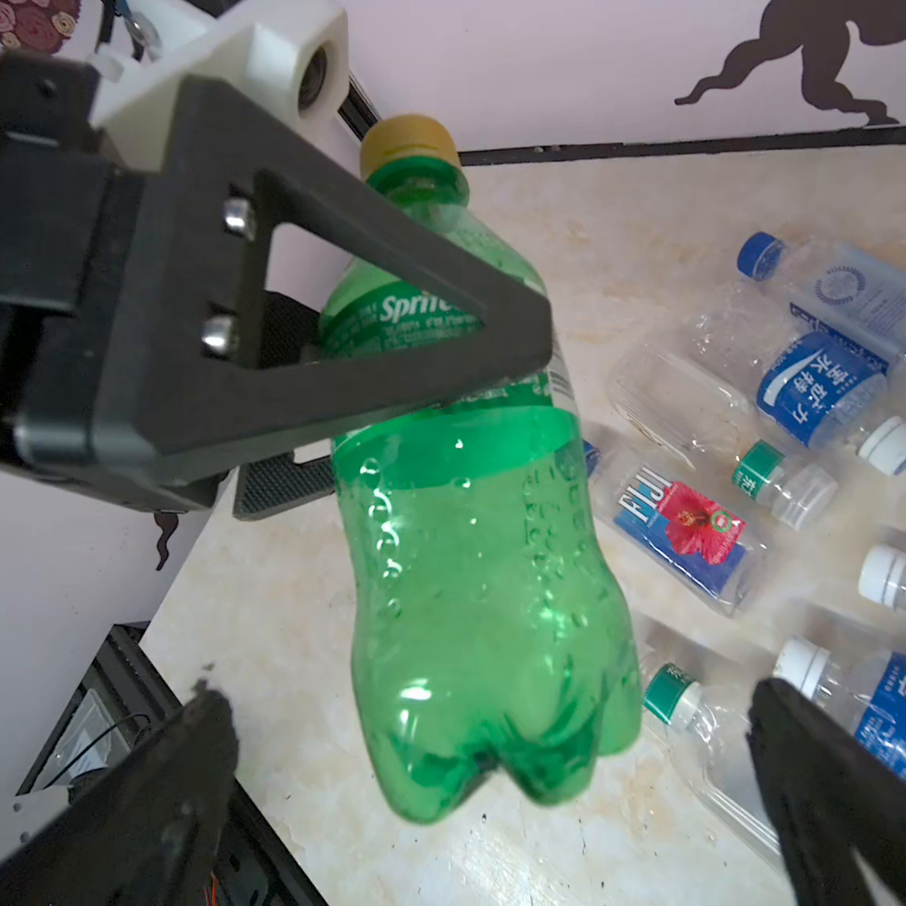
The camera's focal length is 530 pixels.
Scanning the image like a line of English text, which would you come to first, the green plastic bottle at pixel (457, 508) or the blue-capped bottle at pixel (889, 314)? -> the green plastic bottle
If you rotated this photo by 180 degrees, would the blue-capped bottle at pixel (889, 314) be the higher of the two, compared with the green plastic bottle at pixel (457, 508)? -> no
Sliding the green plastic bottle at pixel (457, 508) away from the blue-capped bottle at pixel (889, 314)? Push it right or left, as the camera sees it? -> left
